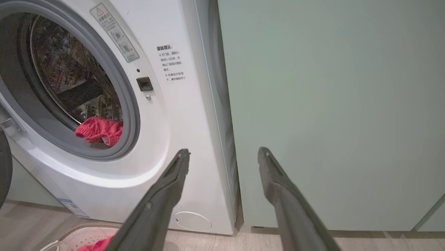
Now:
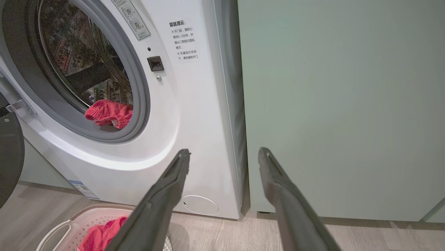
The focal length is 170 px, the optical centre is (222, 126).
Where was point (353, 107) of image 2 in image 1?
[335, 122]
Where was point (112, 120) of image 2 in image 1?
[103, 137]
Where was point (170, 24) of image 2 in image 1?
[157, 48]
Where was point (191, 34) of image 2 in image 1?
[178, 57]
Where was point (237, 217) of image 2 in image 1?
[231, 232]
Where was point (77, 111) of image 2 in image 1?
[67, 129]
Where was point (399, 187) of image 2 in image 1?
[387, 198]
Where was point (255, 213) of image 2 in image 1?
[249, 228]
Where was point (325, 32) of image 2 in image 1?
[303, 54]
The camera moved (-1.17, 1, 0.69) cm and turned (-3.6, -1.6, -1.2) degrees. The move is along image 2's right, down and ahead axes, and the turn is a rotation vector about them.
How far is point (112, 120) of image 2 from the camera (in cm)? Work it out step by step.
Match in image 1: (103, 137)
Lens distortion: small
Corrected for the turn = (103, 137) rotated by (3.6, 1.6, 1.2) degrees = (110, 124)
Disparity in y = 124 - 120 = 4 px, too small to triangulate
Depth ~ 41.6 cm
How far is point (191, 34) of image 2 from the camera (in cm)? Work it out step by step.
Match in image 1: (178, 57)
Lens distortion: small
Corrected for the turn = (178, 57) rotated by (3.6, 1.6, 1.2) degrees = (183, 44)
Disparity in y = 44 - 34 = 10 px
Pixels from centre = 44 - 126 = -82 px
Depth = (focal length * move down - pixels from centre * move ahead) / disparity = (170 * 1 - (-82) * 0.69) / 10 = (170 - (-56.58)) / 10 = 226.58 / 10 = 22.7 cm
